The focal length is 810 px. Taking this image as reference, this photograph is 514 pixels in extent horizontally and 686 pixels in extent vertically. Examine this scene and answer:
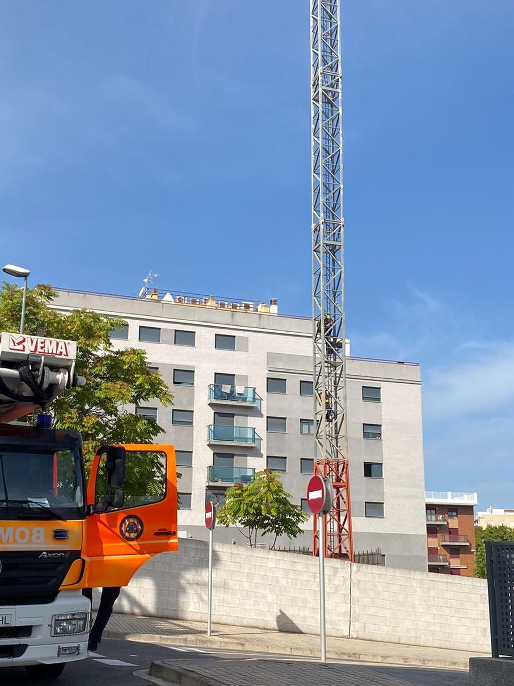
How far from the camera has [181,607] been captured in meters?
19.5

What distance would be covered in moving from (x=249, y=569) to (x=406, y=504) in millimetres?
34535

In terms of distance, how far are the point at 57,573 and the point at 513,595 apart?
4391 mm

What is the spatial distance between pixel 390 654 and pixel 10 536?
10.1 metres

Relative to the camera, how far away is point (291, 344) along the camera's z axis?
53.5 meters

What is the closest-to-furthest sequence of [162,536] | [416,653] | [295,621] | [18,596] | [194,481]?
[18,596], [162,536], [416,653], [295,621], [194,481]

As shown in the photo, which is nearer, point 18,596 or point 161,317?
point 18,596

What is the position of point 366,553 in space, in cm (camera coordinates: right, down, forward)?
(532, 1025, 3880)

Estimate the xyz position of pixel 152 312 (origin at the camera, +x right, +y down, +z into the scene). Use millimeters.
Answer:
(-6531, -1852, 50228)

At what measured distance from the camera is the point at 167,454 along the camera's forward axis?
9545 mm

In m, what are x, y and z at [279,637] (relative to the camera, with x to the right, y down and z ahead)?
(0.48, 6.29, 16.90)

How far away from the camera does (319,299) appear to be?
4660 cm

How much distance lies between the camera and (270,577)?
19686 millimetres

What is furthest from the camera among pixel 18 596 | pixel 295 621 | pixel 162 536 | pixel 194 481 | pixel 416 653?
pixel 194 481

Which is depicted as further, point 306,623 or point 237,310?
point 237,310

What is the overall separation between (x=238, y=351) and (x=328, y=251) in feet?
29.7

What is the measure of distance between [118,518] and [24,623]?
1.75 meters

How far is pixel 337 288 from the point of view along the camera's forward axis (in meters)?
46.7

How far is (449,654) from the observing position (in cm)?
1699

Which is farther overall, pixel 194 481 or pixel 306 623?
pixel 194 481

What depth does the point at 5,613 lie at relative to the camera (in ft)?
24.7

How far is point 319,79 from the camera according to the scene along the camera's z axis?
162 feet

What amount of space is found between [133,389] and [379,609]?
27.5ft
